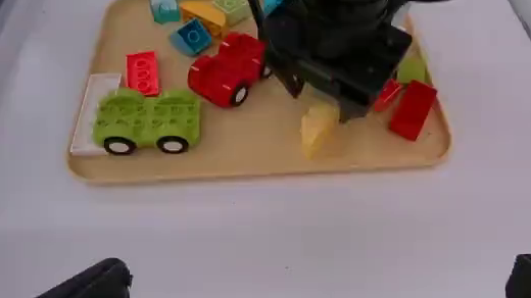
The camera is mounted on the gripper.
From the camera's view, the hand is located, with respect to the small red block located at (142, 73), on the right.
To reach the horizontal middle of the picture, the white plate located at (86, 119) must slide right.
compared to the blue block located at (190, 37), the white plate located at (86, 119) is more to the left in this shot.
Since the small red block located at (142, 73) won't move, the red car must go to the left in the image to meet it.
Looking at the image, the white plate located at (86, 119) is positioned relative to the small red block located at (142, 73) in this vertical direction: down.
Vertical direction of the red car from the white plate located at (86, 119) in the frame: up
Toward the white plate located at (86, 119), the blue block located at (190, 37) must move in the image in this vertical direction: down.
